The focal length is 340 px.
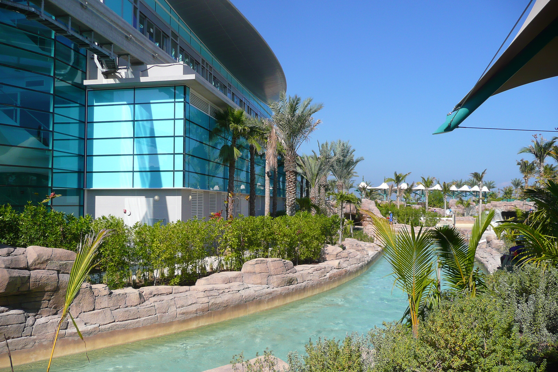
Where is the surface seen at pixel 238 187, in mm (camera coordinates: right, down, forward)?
(-2826, 103, 23547)

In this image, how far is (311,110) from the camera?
18.4 m

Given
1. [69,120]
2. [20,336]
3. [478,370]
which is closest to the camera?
[478,370]

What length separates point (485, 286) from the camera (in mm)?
5512

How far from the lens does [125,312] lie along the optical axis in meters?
7.03

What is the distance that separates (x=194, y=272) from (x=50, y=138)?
1085 cm

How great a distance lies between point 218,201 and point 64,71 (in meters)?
9.93

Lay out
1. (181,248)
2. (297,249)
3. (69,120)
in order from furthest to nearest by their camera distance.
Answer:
1. (69,120)
2. (297,249)
3. (181,248)

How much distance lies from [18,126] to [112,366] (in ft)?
41.4

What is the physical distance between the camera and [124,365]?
614cm

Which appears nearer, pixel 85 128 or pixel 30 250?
pixel 30 250

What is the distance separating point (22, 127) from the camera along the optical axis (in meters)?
14.2

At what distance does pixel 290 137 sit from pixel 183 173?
6250 millimetres

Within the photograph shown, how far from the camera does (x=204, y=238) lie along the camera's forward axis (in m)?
9.52

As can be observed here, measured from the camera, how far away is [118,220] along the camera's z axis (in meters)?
9.53

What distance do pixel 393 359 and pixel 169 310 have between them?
5.39m

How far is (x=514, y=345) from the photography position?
11.4 ft

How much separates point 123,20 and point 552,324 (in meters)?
17.8

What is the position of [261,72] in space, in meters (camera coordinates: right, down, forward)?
(-1.62, -10.25, 30.45)

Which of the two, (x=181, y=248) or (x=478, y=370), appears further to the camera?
(x=181, y=248)

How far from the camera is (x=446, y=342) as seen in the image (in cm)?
363

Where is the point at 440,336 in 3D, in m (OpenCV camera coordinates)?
(1.78, 1.66, 3.72)

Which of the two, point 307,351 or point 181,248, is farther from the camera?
point 181,248
